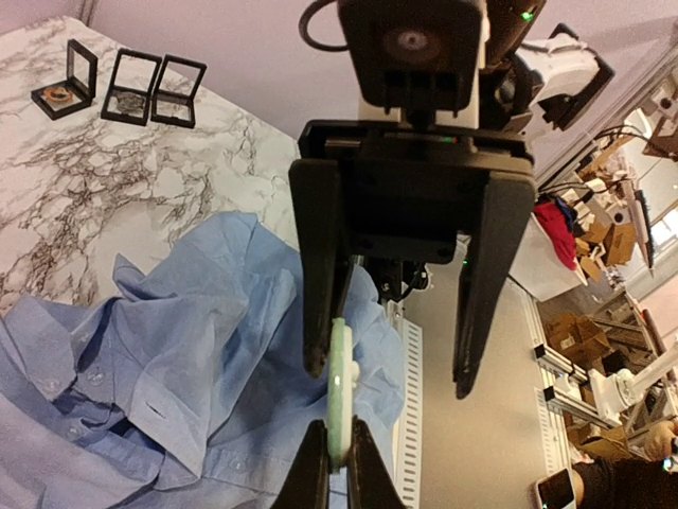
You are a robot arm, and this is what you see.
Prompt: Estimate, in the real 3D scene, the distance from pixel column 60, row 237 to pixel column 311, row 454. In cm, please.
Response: 34.7

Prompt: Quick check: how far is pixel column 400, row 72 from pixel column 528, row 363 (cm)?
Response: 74.4

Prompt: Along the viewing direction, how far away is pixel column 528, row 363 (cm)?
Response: 66.6

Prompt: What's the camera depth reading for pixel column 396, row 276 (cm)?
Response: 55.9

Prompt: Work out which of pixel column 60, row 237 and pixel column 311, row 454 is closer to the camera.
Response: pixel column 311, row 454

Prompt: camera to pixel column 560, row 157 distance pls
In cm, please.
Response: 63.5

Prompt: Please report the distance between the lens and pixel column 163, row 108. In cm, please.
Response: 47.6

